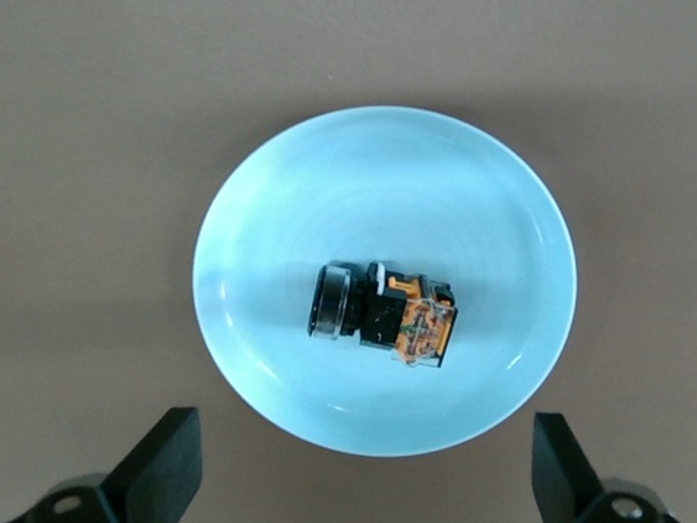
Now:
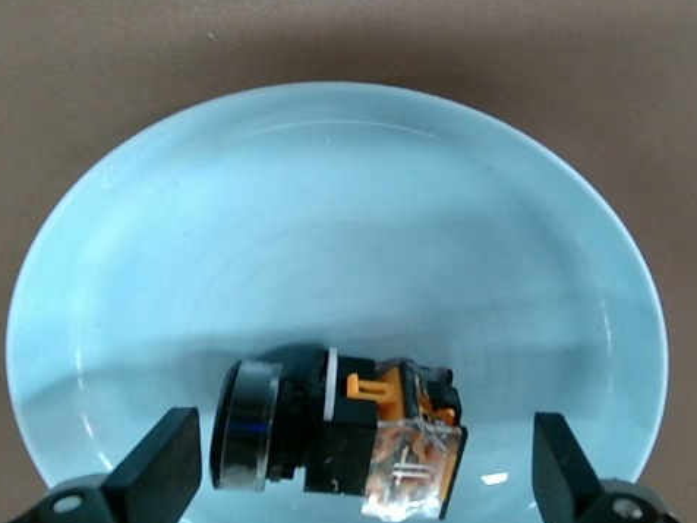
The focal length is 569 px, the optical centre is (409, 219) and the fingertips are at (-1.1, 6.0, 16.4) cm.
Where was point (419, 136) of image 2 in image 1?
[440, 140]
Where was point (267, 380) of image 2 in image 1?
[343, 277]
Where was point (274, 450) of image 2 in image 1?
[346, 313]
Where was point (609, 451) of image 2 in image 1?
[541, 341]
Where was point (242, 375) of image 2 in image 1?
[328, 274]
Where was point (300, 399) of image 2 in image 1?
[362, 287]
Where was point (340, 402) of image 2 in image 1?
[386, 288]
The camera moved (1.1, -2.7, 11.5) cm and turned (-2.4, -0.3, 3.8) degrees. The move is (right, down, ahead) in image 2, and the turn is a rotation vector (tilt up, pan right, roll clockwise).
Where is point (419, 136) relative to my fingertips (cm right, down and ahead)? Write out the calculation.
Same point in image 1: (440, 140)
Lens distortion: small
With the camera's turn undone = (440, 140) rotated by (2.4, 0.3, -3.8) degrees = (437, 114)
Disparity in y = 114 - 136 = -22 px
Pixels from centre = 114 - 219 = -105 px
Depth = (focal length * move down - pixels from centre * move ahead) / disparity = (569 * (-2.7) - (-105) * 11.5) / (-22) = (-1536.3 - (-1207.5)) / (-22) = -328.8 / (-22) = 14.9 cm
Right of the camera = (x - centre x) * depth / focal length = (419 - 409) * 14.9 / 569 = 0.3 cm
Down from the camera = (y - centre y) * depth / focal length = (136 - 219) * 14.9 / 569 = -2.2 cm
From the fingertips = (right, down, depth) - fingertips = (0.3, -2.2, 14.9) - (-1.1, 6.0, 16.4) = (1.4, -8.2, -1.5) cm
Between the fingers? no
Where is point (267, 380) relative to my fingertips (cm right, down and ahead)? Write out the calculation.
Same point in image 1: (343, 277)
Lens distortion: small
With the camera's turn undone = (343, 277) rotated by (2.4, 0.3, -3.8) degrees = (349, 257)
Disparity in y = 257 - 380 = -123 px
Pixels from centre = 257 - 219 = 38 px
Depth = (focal length * move down - pixels from centre * move ahead) / disparity = (569 * (-2.7) - 38 * 11.5) / (-123) = (-1536.3 - 437) / (-123) = -1973.3 / (-123) = 16.0 cm
Right of the camera = (x - centre x) * depth / focal length = (267 - 409) * 16.0 / 569 = -4.0 cm
Down from the camera = (y - centre y) * depth / focal length = (380 - 219) * 16.0 / 569 = 4.5 cm
From the fingertips = (right, down, depth) - fingertips = (-4.0, 4.5, 16.0) - (-1.1, 6.0, 16.4) = (-2.9, -1.5, -0.4) cm
Between the fingers? maybe
